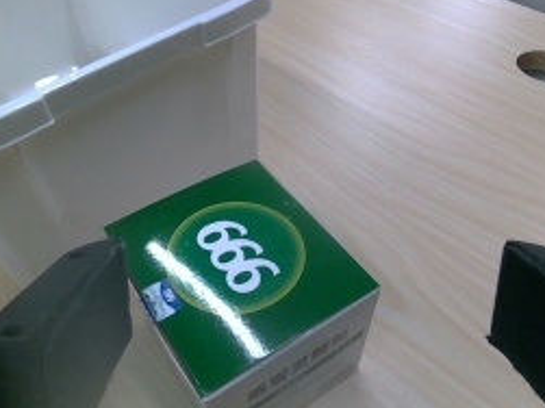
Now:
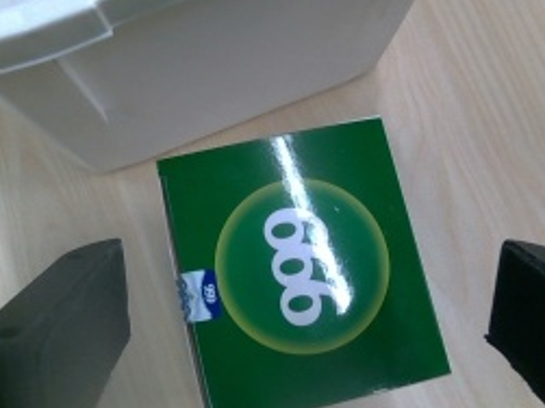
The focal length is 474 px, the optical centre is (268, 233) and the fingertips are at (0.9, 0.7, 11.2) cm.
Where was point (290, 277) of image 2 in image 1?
[228, 264]
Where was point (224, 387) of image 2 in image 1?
[200, 359]
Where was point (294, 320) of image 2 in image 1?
[241, 289]
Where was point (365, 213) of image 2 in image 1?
[271, 210]
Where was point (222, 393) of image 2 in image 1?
[201, 364]
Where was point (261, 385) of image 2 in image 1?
[231, 344]
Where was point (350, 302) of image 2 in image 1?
[280, 267]
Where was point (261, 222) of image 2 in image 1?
[194, 237]
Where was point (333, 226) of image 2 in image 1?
[250, 225]
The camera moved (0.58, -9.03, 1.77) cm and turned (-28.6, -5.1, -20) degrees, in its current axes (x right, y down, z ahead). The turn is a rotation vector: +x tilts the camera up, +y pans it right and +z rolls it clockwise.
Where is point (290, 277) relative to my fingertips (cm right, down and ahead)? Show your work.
Match in image 1: (228, 264)
Lens distortion: small
With the camera's turn undone = (228, 264) rotated by (28.6, 5.1, 20) degrees = (304, 9)
Parallax in y = 9 − 277 = -268 px
Pixels from centre = 9 − 233 = -224 px
Depth = (focal length × move down − pixels from centre × move ahead) ÷ parallax = (474 × (-9.03) − (-224) × 1.77) ÷ (-268) = (-4280.22 − (-396.48)) ÷ (-268) = -3883.74 ÷ (-268) = 14.5 cm
Right of the camera = (x − centre x) × depth ÷ focal length = (290 − 268) × 14.5 ÷ 474 = 0.7 cm
Down from the camera = (y − centre y) × depth ÷ focal length = (277 − 233) × 14.5 ÷ 474 = 1.3 cm
From the fingertips = (right, down, depth) − fingertips = (0.7, 1.3, 14.5) − (0.9, 0.7, 11.2) = (-0.2, 0.6, 3.3) cm
If I closed now, would that point be between the fingertips? no
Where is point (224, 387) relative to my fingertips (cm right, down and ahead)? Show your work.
Match in image 1: (200, 359)
Lens distortion: small
With the camera's turn undone = (200, 359) rotated by (28.6, 5.1, 20) degrees = (245, 98)
Parallax in y = 98 − 387 = -289 px
Pixels from centre = 98 − 233 = -135 px
Depth = (focal length × move down − pixels from centre × move ahead) ÷ parallax = (474 × (-9.03) − (-135) × 1.77) ÷ (-289) = (-4280.22 − (-238.95)) ÷ (-289) = -4041.27 ÷ (-289) = 14.0 cm
Right of the camera = (x − centre x) × depth ÷ focal length = (224 − 268) × 14.0 ÷ 474 = -1.3 cm
Down from the camera = (y − centre y) × depth ÷ focal length = (387 − 233) × 14.0 ÷ 474 = 4.5 cm
From the fingertips = (right, down, depth) − fingertips = (-1.3, 4.5, 14.0) − (0.9, 0.7, 11.2) = (-2.2, 3.8, 2.8) cm
If I closed now, would that point be between the fingertips? no
